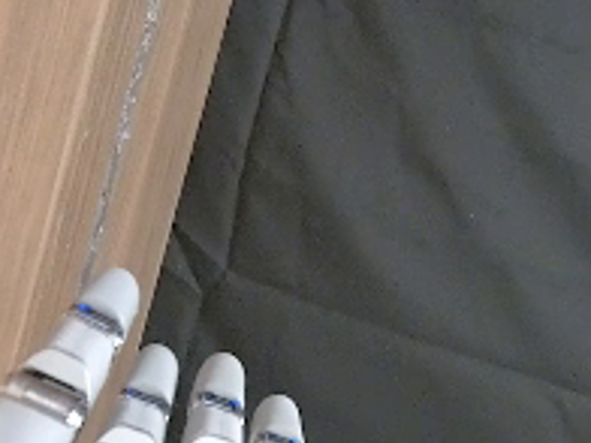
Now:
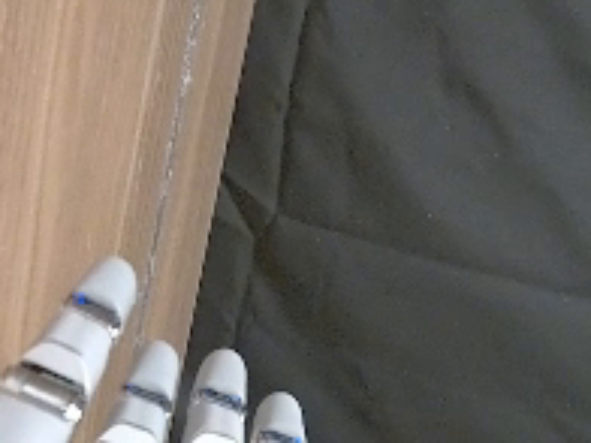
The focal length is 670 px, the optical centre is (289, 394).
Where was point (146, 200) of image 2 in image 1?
[68, 257]
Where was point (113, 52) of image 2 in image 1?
[20, 109]
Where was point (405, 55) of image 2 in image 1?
[365, 125]
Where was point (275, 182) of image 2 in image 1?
[227, 238]
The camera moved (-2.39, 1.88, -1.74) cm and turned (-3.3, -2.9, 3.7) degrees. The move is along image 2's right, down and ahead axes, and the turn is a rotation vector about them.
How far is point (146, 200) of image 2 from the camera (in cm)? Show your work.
Match in image 1: (68, 257)
Lens distortion: small, but non-square pixels can throw off triangulation
Depth by eye ≈ 36.7 cm
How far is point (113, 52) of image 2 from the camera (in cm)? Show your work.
Match in image 1: (20, 109)
Lens distortion: small, but non-square pixels can throw off triangulation
Depth by eye ≈ 26.4 cm
